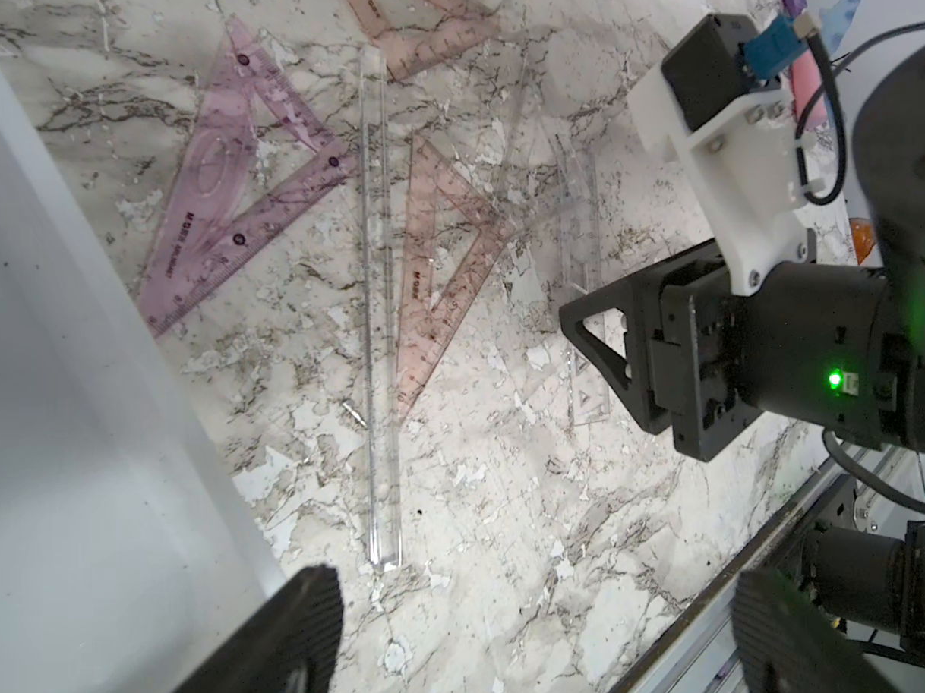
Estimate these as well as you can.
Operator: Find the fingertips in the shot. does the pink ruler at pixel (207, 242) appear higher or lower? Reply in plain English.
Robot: The pink ruler at pixel (207, 242) is higher in the shot.
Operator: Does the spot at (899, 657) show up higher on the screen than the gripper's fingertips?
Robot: No.
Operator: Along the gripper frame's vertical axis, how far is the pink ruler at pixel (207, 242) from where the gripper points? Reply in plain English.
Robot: You'd move 0.021 m up.
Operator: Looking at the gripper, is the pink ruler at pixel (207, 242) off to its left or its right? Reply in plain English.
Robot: I'm going with left.
